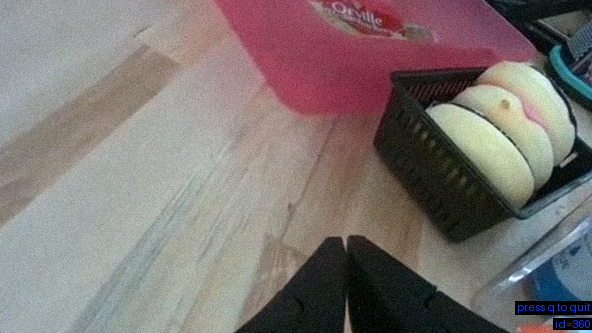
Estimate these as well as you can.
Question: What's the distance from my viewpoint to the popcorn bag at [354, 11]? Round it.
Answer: Around 41 cm

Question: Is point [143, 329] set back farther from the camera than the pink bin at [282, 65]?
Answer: No

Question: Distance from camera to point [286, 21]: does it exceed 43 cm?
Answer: No

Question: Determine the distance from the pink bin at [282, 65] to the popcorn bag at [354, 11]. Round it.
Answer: Around 16 cm

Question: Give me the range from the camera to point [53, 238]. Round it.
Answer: Around 17 cm

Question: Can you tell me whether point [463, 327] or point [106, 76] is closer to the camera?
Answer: Point [463, 327]

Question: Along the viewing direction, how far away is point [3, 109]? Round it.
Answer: Around 20 cm

